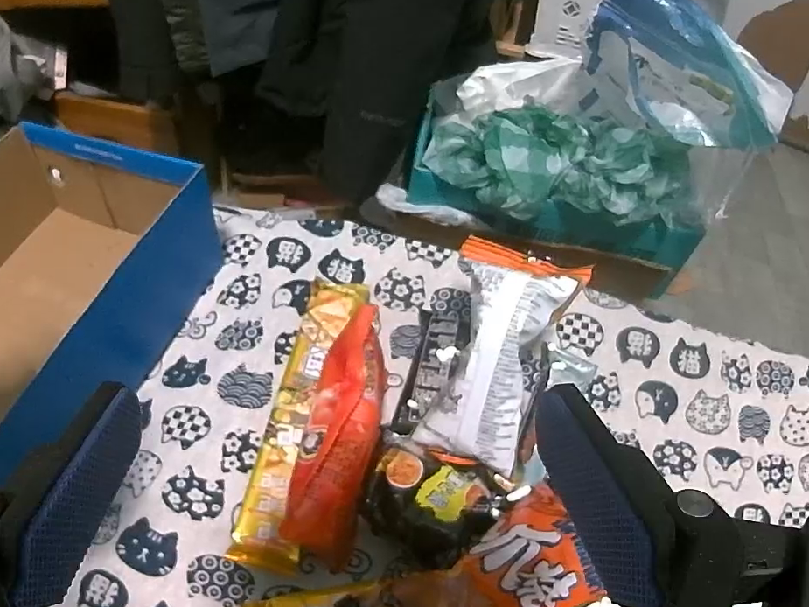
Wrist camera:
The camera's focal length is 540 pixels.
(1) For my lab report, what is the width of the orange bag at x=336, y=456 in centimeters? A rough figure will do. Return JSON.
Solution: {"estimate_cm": 4}
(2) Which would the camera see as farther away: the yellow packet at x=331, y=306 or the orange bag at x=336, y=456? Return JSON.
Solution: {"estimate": "yellow packet"}
